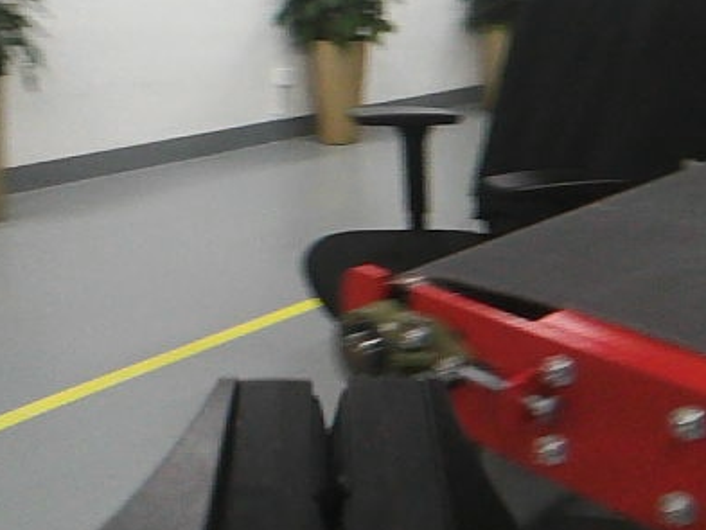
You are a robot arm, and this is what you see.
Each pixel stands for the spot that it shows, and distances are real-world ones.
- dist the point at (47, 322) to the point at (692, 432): 218.8 cm
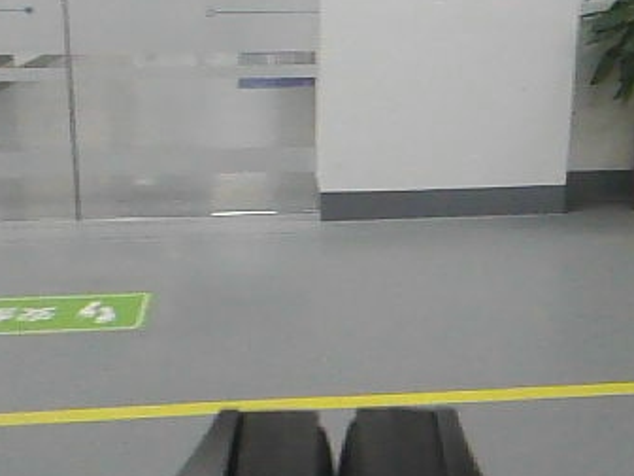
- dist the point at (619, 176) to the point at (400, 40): 102.8 cm
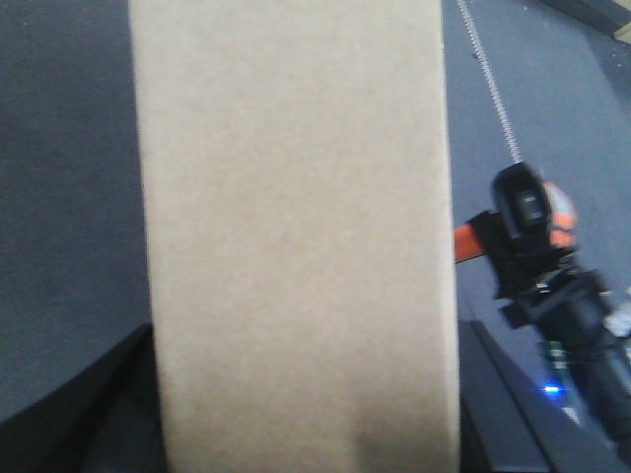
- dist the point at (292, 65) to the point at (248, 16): 1.0 cm
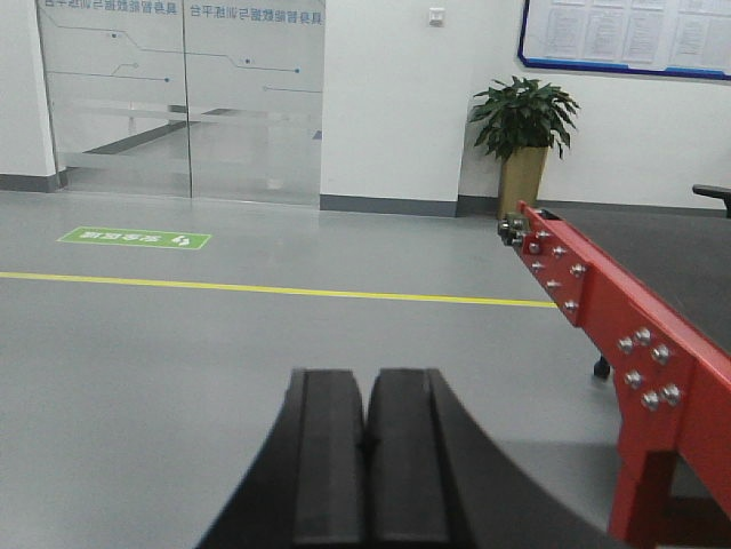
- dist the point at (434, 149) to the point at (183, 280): 186.2 cm
